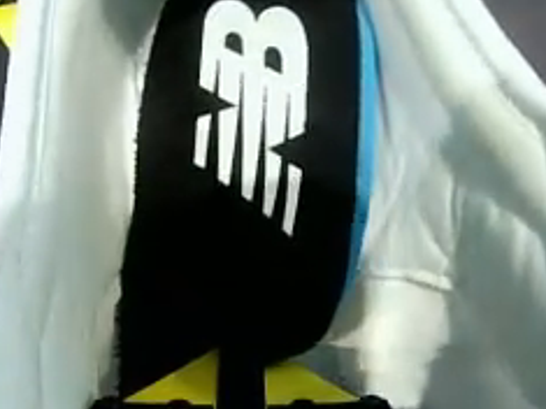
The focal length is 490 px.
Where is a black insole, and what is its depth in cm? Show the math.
Location: (249, 112)
Edges: (139, 154), (356, 177)
Span in the image = √((356 − 139)² + (177 − 154)²) = 218 px
Physical span ≈ 5.3 cm
Depth = focal length × physical span / span in the image = 490 × 5.3 / 218 = 11.9 cm
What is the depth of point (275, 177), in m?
0.115
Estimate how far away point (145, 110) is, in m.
0.121
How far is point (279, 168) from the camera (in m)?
0.115
